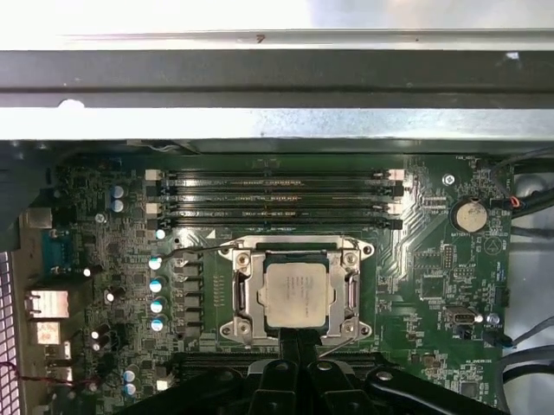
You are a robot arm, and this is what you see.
Q: what depth is the cpu at (296, 296) at
(Unit: centimeters) A rough figure will do.
A: ~23 cm
Q: From this vantage point, how far off is the spot at (214, 155) in centimeters? A rough figure will do.
A: ~23 cm
Q: What is the depth value of the spot at (22, 102) in centimeters? A rough figure will do.
A: ~7 cm
Q: The spot at (190, 171) from the cpu at (296, 296), distance in centimeters? A rough figure will do.
A: ~11 cm
Q: What's the depth to the spot at (256, 169) in centimeters? A rough figure will do.
A: ~23 cm
Q: Depth reading at the spot at (437, 203) in centimeters? A rough figure will do.
A: ~23 cm
Q: Which has the lower depth value, the spot at (244, 237) or the spot at (235, 400)?
A: The spot at (235, 400)
Q: Let me know the depth of the spot at (190, 171). (Unit: centimeters) A rough figure will do.
A: ~22 cm
